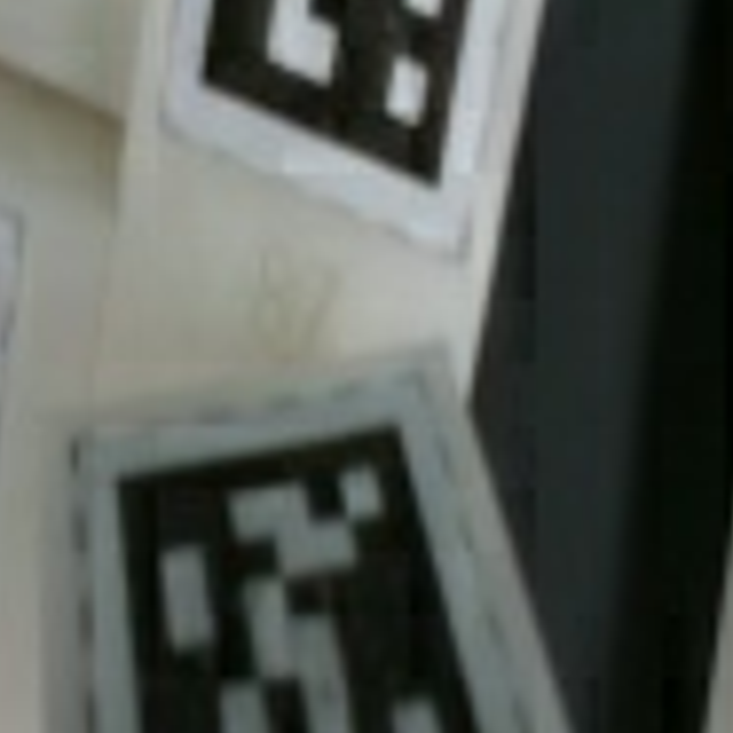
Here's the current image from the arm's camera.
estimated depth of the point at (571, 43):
201 mm.
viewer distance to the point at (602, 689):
221 mm.
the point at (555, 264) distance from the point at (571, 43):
20 mm.
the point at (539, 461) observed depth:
212 mm.
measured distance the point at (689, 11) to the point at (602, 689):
66 mm.
